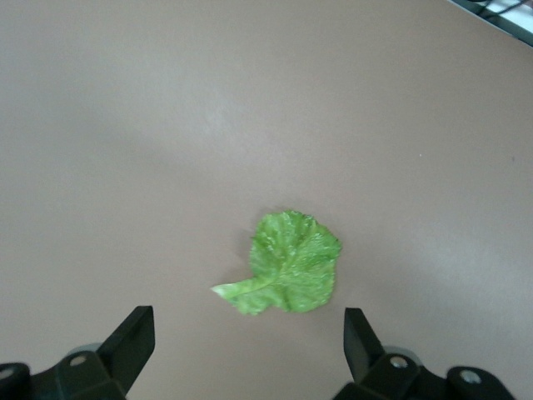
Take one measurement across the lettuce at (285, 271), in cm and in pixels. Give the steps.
Real size ≈ 14.3 cm
Opposite edges: (255, 314), (319, 225)
Apparent size = √((319 − 255)² + (314 − 225)²) = 110 px
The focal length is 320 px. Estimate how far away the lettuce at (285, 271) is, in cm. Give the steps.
Distance from the camera = focal length × real size / apparent size = 320 × 14.3 / 110 = 41.6 cm
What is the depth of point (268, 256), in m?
0.406
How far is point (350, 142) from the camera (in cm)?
39.9
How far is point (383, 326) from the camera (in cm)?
40.5
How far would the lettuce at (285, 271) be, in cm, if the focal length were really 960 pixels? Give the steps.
Distance from the camera = focal length × real size / apparent size = 960 × 14.3 / 110 = 124.8 cm
